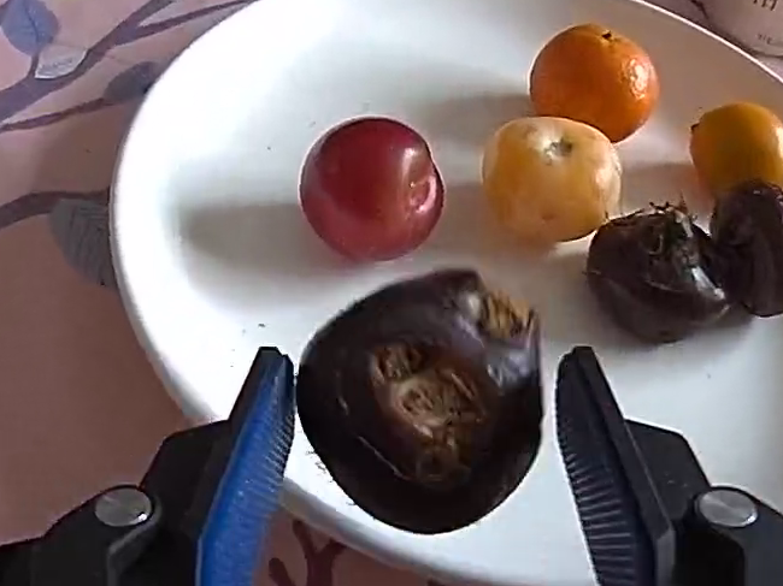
When the yellow fruit seen at <551, 178> is dragged toward the photo's centre, which side of it leads, left or right? Left.
To blur out the yellow fruit seen at <551, 178> for privacy, which half of the image should I blur, left or right? Right.
A rope from the camera is just long enough to reach the red plum. Would it reach the dark wrinkled fruit seen at <422, 401> too? Yes.
Raising the minimum range of a depth filter until one of the yellow fruit seen at <551, 178> or the dark wrinkled fruit seen at <422, 401> is dropped, which goes first? The dark wrinkled fruit.
